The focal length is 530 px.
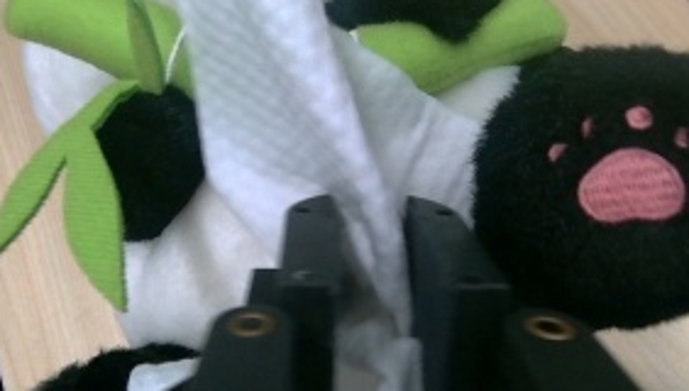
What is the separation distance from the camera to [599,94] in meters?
0.08

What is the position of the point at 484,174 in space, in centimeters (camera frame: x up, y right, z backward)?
(0.3, 2.3, -8.9)

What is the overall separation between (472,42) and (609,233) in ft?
0.18

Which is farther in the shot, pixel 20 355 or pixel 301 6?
pixel 20 355

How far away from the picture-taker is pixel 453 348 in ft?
0.24

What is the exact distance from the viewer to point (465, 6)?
4.30 inches

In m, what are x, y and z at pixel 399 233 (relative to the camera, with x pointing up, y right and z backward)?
(-0.007, 0.010, -0.101)

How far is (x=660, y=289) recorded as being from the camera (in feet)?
0.25

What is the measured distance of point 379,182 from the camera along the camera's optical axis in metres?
0.10

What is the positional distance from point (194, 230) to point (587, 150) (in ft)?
0.23

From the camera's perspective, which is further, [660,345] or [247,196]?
[660,345]

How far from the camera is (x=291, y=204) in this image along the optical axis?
0.342 ft

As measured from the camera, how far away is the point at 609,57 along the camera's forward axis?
0.267 feet

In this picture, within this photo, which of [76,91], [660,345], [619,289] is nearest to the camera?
[619,289]

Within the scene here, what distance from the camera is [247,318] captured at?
69mm

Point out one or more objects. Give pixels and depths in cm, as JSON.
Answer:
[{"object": "white wipe", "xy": [287, 116], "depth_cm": 10.2}]

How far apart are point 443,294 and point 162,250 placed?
5.7cm
